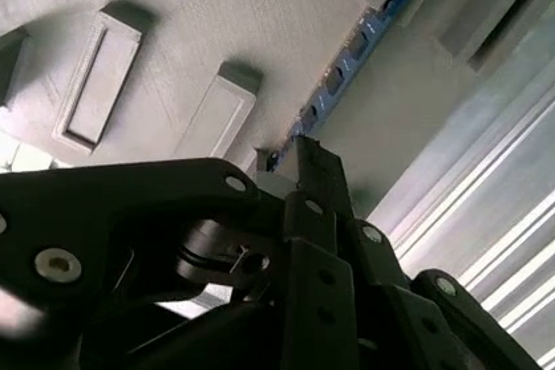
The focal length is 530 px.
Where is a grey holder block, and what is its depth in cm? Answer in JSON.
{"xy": [114, 41], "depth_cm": 19.2}
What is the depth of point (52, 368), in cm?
7.2
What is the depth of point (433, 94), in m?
0.210
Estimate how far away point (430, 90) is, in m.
0.209
